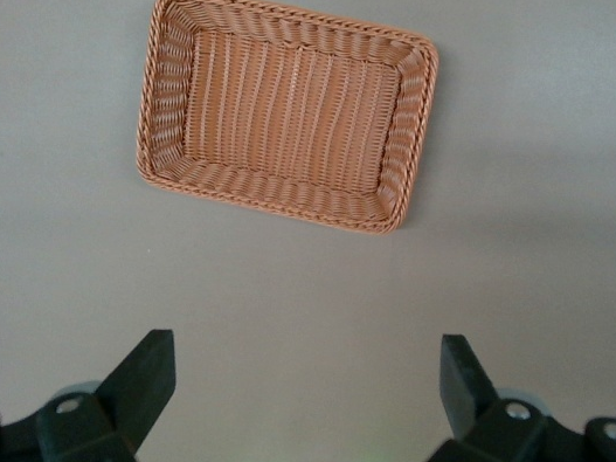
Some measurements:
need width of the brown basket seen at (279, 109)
Best guess: 24.1 cm.
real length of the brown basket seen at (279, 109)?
34.1 cm.
